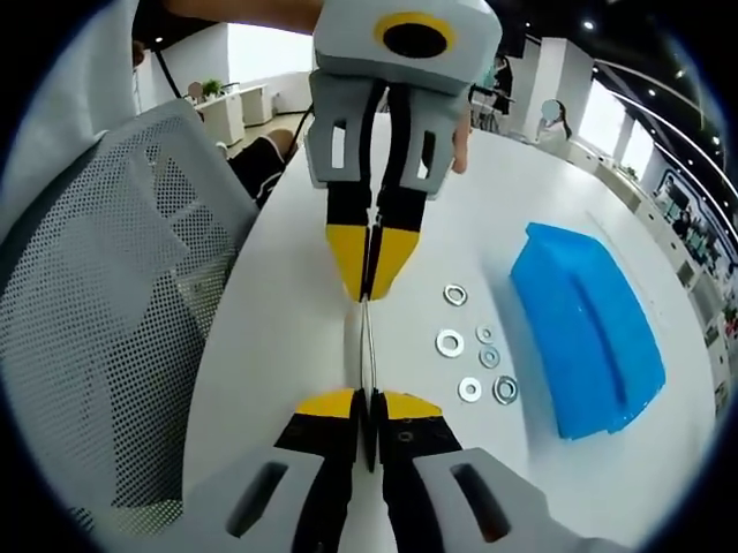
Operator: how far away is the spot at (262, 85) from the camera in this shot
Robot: 257.8 centimetres
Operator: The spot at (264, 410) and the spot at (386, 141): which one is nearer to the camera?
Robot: the spot at (264, 410)
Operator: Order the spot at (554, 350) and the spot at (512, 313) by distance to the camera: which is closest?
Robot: the spot at (554, 350)
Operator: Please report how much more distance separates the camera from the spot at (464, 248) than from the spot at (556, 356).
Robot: 8.7 centimetres
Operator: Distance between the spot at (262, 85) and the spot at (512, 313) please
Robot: 429.7 centimetres
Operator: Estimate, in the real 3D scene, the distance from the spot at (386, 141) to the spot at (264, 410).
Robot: 45.9 centimetres
